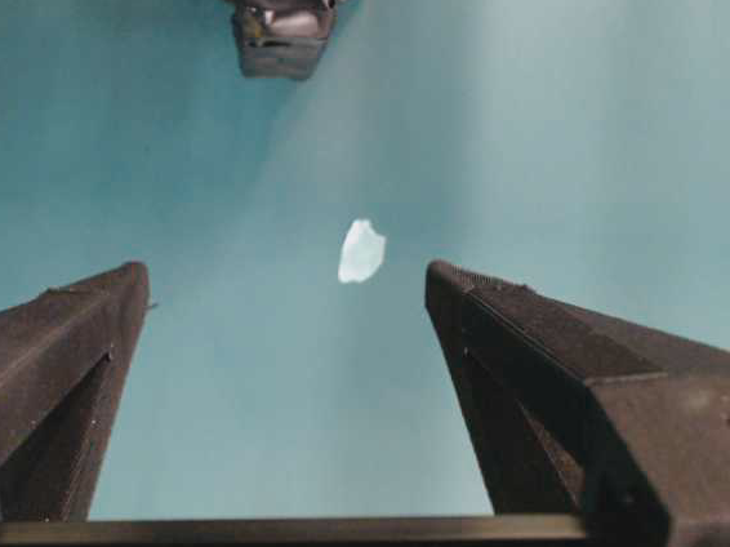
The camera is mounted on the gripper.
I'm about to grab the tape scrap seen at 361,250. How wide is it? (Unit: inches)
0.5 in

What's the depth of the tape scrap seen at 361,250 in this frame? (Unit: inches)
9.4 in

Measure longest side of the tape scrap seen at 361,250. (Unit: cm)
1.8 cm

